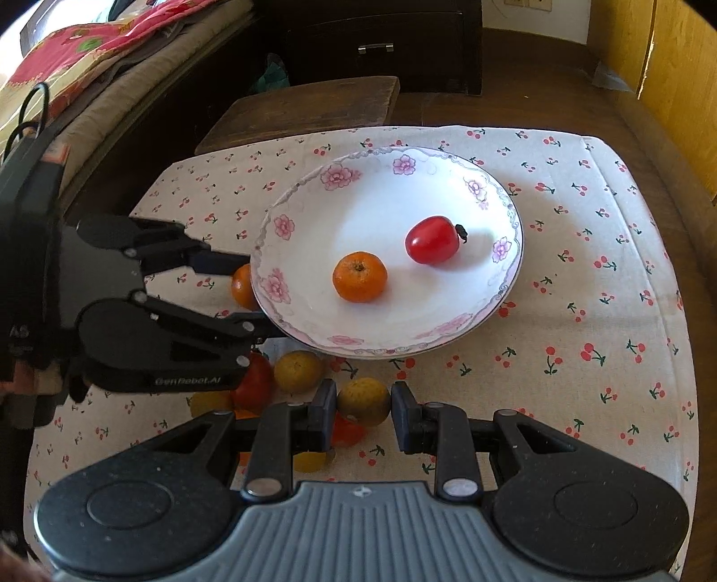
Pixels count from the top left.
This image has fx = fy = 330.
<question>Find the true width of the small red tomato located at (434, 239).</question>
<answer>35 mm</answer>
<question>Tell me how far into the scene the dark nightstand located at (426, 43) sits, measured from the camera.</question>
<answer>639 mm</answer>
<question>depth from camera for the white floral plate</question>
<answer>265 mm</answer>
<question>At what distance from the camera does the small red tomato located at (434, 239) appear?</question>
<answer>206 mm</answer>
